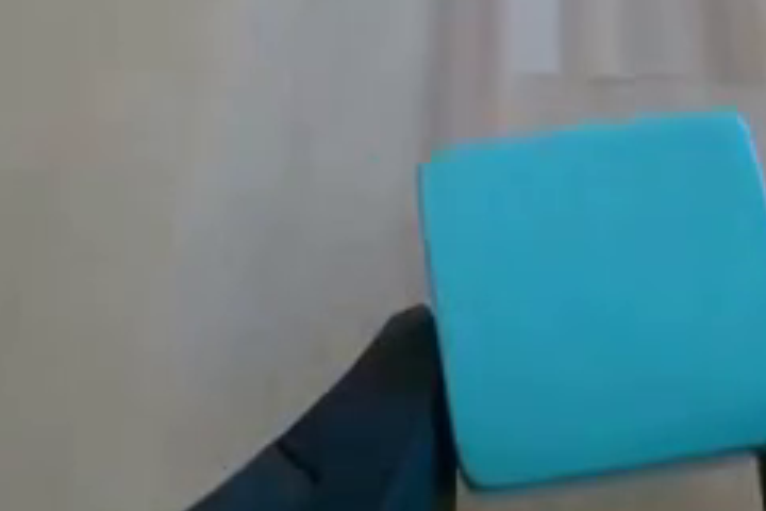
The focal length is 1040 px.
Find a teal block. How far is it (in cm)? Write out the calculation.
Pixel: (604, 257)
Endpoints: (590, 128), (645, 465)
Apparent span = √((645 - 590)² + (465 - 128)²) = 341 px
True span ≈ 2.7 cm
Distance = focal length · true span / apparent span = 1040 · 2.7 / 341 = 8.2 cm
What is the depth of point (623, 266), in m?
0.082
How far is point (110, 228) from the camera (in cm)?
14.2
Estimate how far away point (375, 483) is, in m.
0.069
